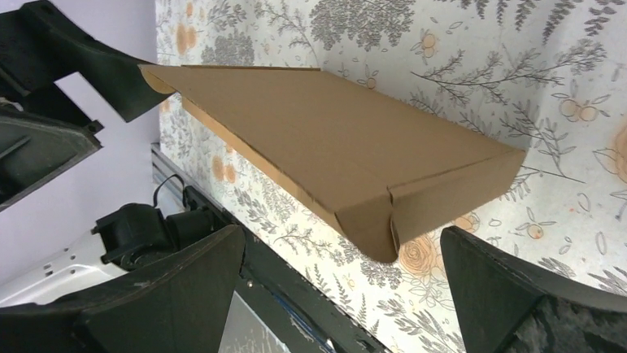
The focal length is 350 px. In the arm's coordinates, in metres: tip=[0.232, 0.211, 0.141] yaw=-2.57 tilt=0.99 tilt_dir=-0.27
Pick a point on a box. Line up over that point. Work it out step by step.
Box: pixel (389, 171)
Where the gripper would land: (485, 186)
Error right in the image ≈ 0.011 m (measured parallel to the ground, though from here the point appears left of the landing spot)
Error up in the image ≈ 0.025 m
Image right, in the arm's axes = (cos(yaw), sin(yaw)) = (cos(-2.57), sin(-2.57)) = (-0.841, -0.541)
Image up, in the arm's axes = (-sin(yaw), cos(yaw)) = (0.541, -0.841)
Move = error right × image right + error up × image up = 0.011 × (-0.841, -0.541) + 0.025 × (0.541, -0.841) = (0.004, -0.027) m
Target = tip + move = (0.232, 0.211) + (0.004, -0.027) = (0.236, 0.184) m
Length of the move = √(0.004² + (-0.027)²) = 0.027 m
Already lined up (within 0.02 m)? 0.027 ≥ 0.02, so no
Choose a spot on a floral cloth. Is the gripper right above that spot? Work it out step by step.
Floral cloth: pixel (547, 66)
Where the gripper would land: (485, 186)
Error right in the image ≈ 0.033 m
Error up in the image ≈ 0.077 m
Image right, in the arm's axes = (cos(yaw), sin(yaw)) = (cos(-2.57), sin(-2.57)) = (-0.841, -0.541)
Image up, in the arm's axes = (-sin(yaw), cos(yaw)) = (0.541, -0.841)
Move = error right × image right + error up × image up = 0.033 × (-0.841, -0.541) + 0.077 × (0.541, -0.841) = (0.014, -0.083) m
Target = tip + move = (0.232, 0.211) + (0.014, -0.083) = (0.246, 0.128) m
Length of the move = √(0.014² + (-0.083)²) = 0.084 m
Lined up (within 0.02 m)? 0.084 ≥ 0.02, so no
